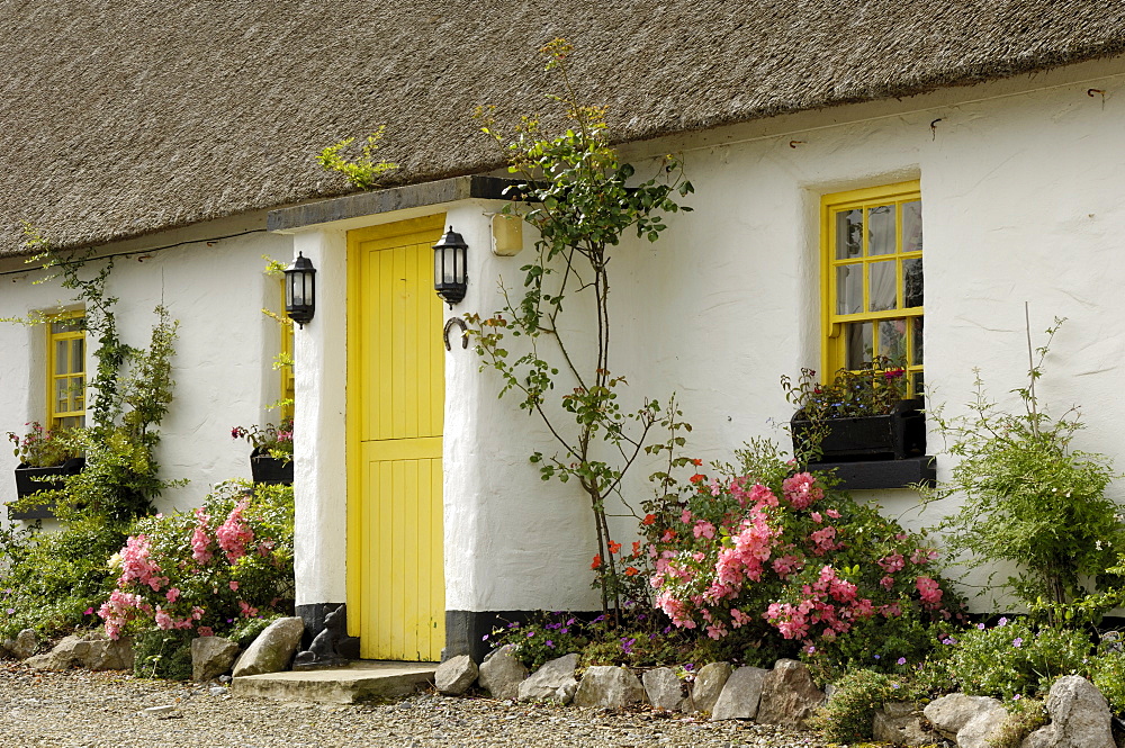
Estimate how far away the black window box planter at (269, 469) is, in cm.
910.9
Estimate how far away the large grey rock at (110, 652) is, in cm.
859.4
